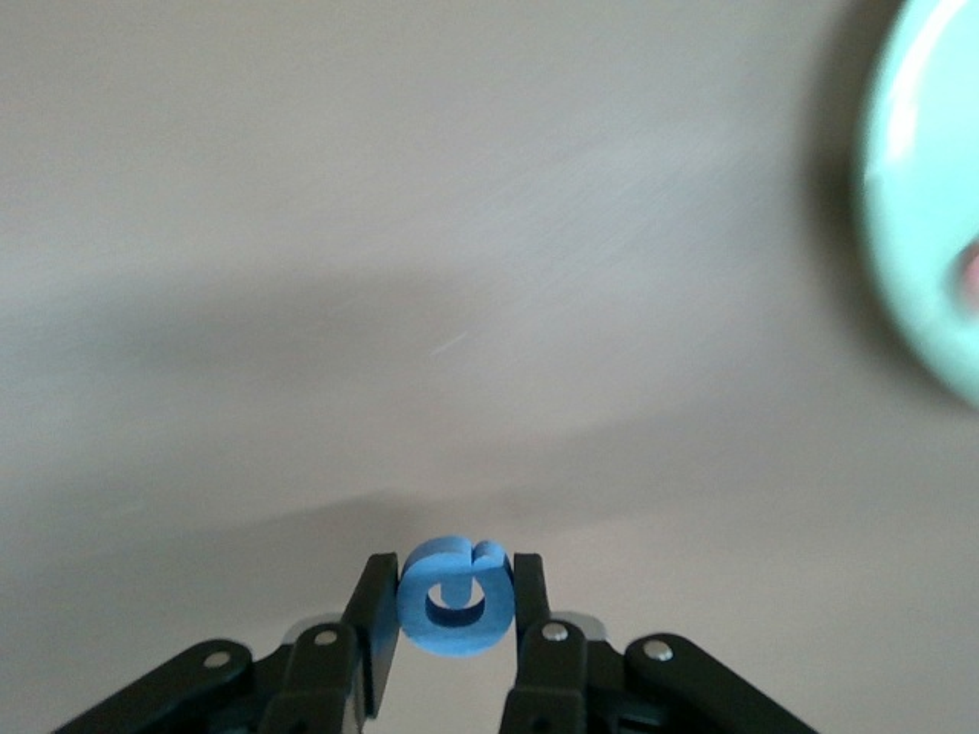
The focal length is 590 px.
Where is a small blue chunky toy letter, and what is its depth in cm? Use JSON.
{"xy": [450, 627], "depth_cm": 14.8}
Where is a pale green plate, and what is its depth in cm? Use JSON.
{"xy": [920, 161], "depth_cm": 21.1}
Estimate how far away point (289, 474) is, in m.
0.204
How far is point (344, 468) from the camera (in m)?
0.206
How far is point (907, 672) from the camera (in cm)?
24.9
